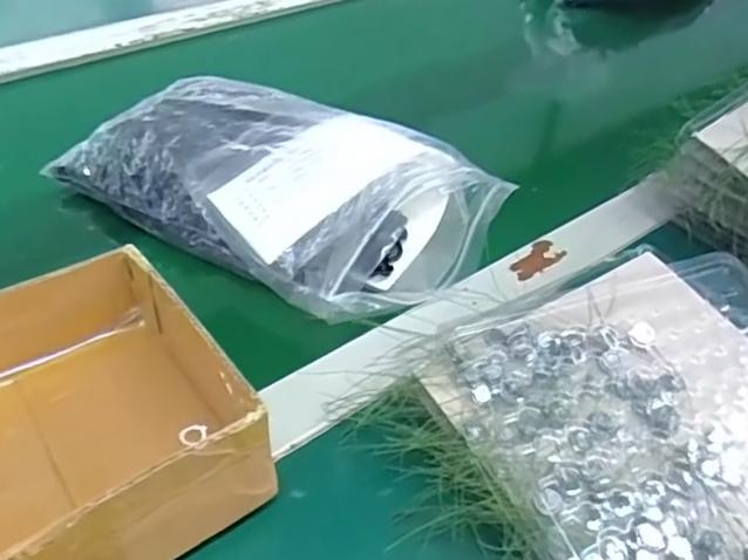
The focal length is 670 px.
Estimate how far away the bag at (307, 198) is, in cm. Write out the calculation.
Endpoints: (128, 108), (466, 276)
Actual span ≈ 26.3 cm
Span in the image = √((466 - 128)² + (276 - 108)²) = 377 px
Distance from the camera = focal length · actual span / span in the image = 670 · 26.3 / 377 = 46.7 cm
